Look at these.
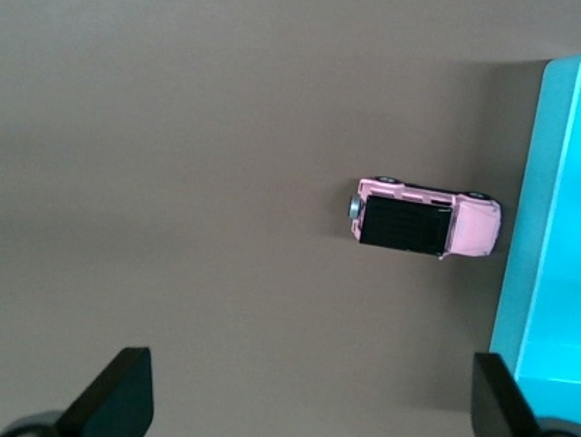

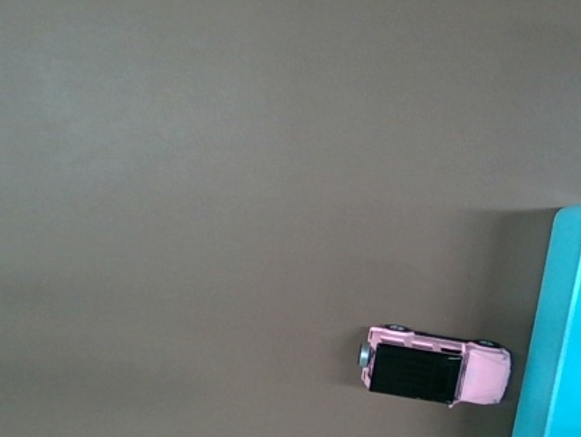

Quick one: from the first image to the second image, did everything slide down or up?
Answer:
Down.
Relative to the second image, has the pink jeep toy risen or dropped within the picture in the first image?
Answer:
Risen.
